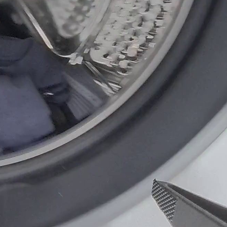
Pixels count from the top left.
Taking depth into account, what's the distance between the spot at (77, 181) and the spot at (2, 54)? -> ~164 mm
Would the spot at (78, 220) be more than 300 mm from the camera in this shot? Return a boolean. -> false
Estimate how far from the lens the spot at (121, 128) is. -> ~164 mm
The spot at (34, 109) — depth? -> ~178 mm
